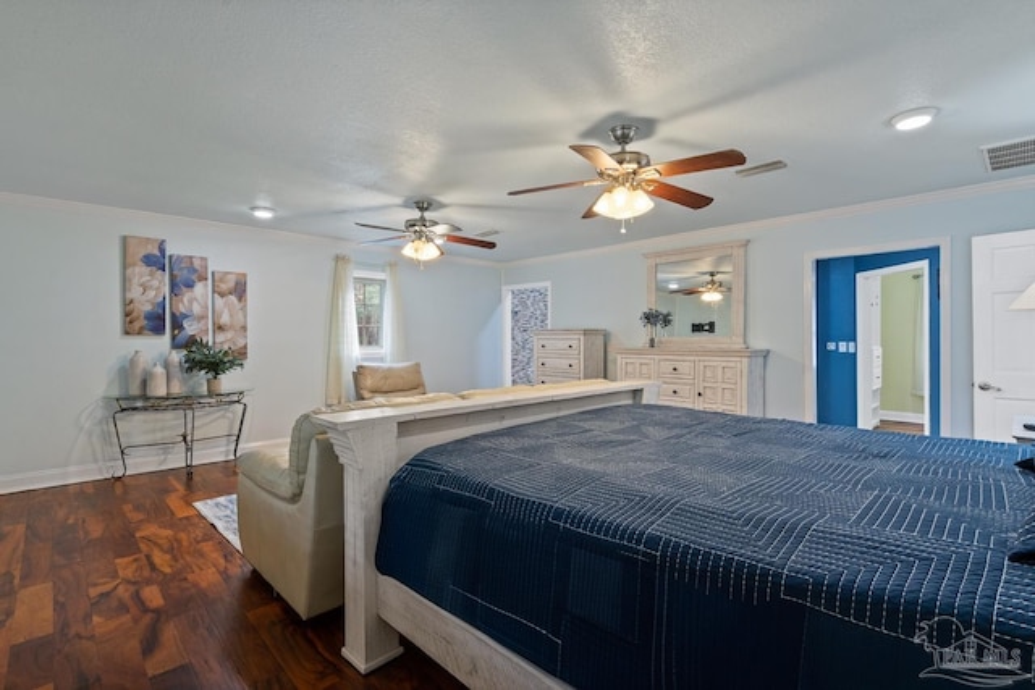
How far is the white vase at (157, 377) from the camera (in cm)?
436.3
